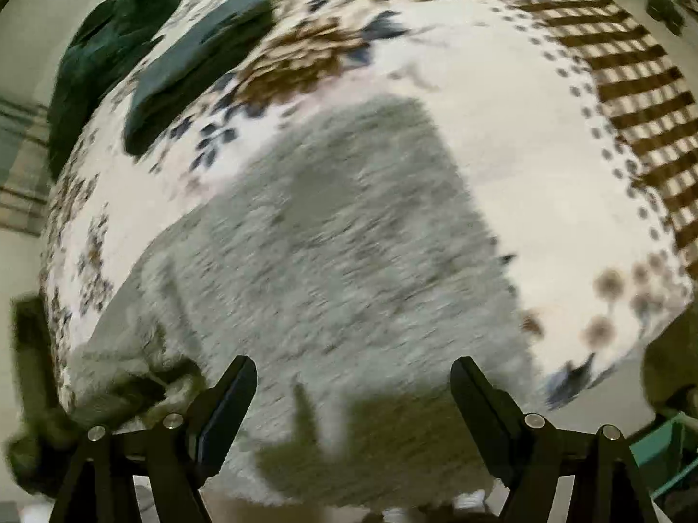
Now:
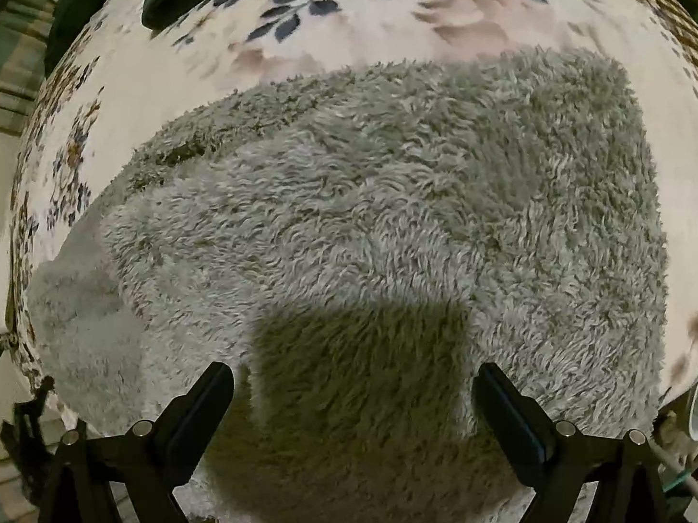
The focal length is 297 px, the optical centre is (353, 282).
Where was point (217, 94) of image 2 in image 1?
[180, 212]
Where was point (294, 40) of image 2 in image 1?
[214, 167]
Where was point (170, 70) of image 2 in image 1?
[151, 193]
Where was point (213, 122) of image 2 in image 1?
[176, 235]
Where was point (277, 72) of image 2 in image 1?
[208, 193]
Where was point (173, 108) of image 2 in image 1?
[157, 223]
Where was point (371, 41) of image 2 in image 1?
[252, 158]
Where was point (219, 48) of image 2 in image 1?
[176, 177]
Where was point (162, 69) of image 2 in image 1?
[146, 192]
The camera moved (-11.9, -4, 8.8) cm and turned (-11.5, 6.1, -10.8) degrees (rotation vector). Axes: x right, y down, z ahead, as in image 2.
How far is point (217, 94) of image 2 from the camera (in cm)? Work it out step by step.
In image 1: (180, 212)
Lens distortion: too large to triangulate
Estimated depth ≈ 19.1 cm
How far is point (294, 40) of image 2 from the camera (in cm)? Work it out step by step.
In image 1: (214, 167)
Lens distortion: too large to triangulate
Estimated depth ≈ 17.2 cm
